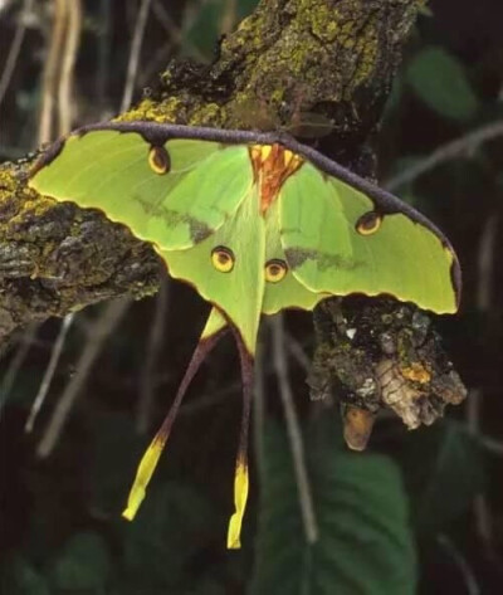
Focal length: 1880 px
Of the two, the green leaf at 341,521 and the green moth at 248,235, which is closest to the camera? The green moth
Of the two, the surface at 502,14 and the twig at 293,430, which one is farther back? The surface at 502,14
Does the surface at 47,228 lie farther from the camera than the surface at 419,140? Return a boolean. False
